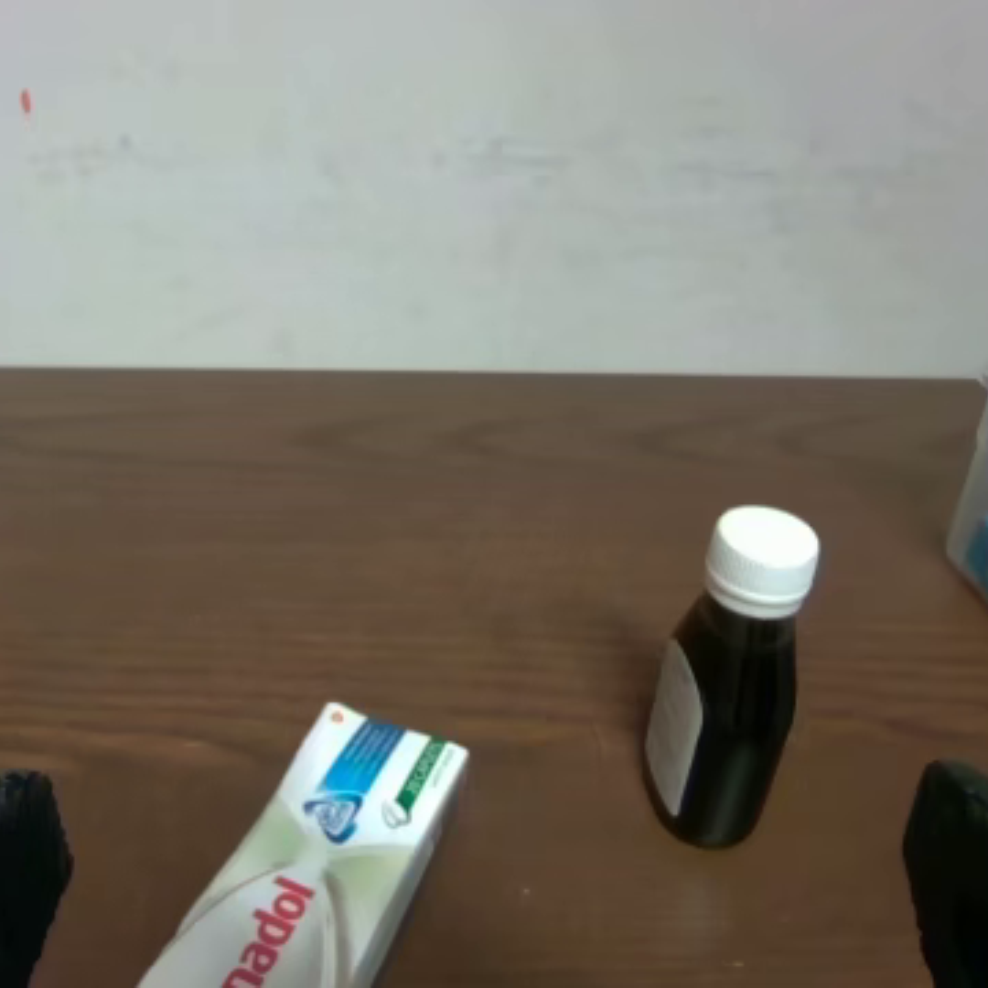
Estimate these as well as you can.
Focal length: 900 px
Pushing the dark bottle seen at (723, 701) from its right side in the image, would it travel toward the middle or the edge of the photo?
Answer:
the middle
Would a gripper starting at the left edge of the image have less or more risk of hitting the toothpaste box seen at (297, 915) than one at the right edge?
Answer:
more
